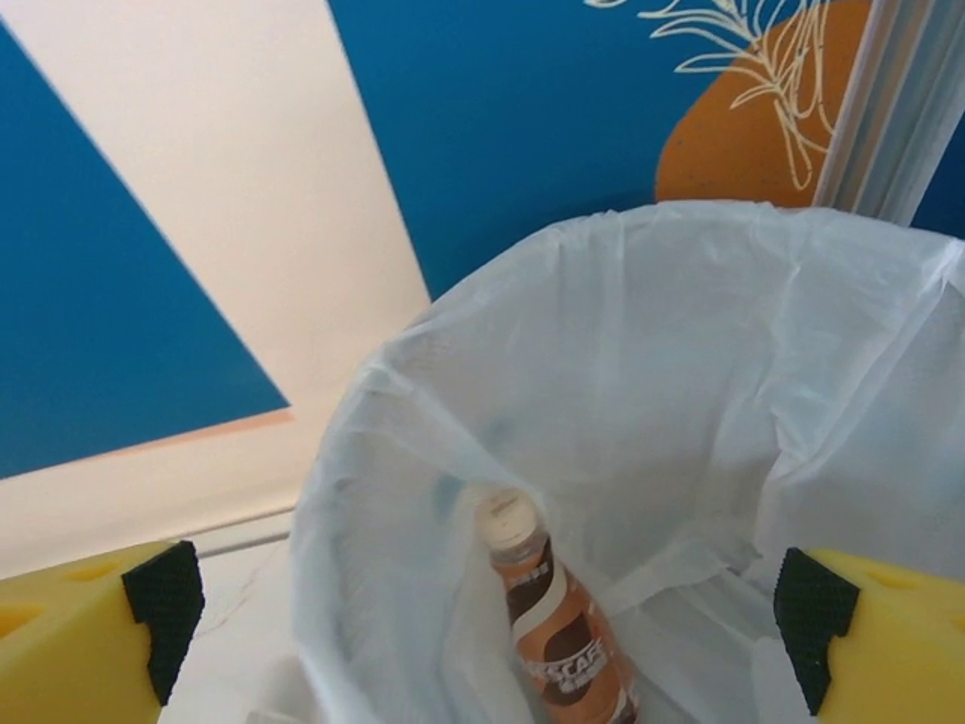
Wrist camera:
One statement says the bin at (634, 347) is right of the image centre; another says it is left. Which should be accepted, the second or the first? the first
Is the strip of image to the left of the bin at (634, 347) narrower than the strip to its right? no
